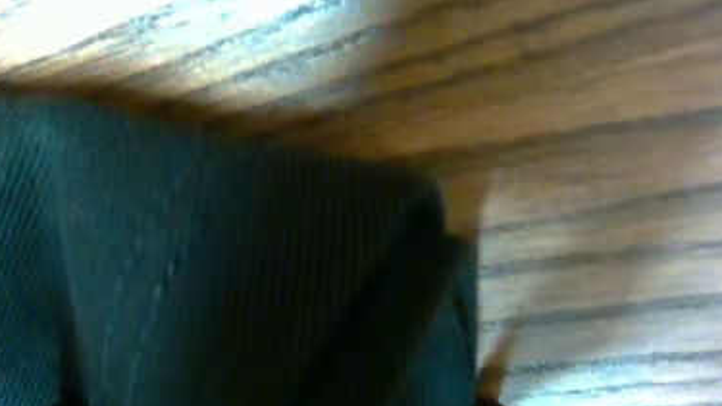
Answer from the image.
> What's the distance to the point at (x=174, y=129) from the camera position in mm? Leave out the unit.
74
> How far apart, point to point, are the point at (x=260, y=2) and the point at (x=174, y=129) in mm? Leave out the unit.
19
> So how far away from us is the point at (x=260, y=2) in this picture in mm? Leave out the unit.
67
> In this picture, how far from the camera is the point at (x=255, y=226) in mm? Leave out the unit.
73
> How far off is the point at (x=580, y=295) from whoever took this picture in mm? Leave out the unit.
85
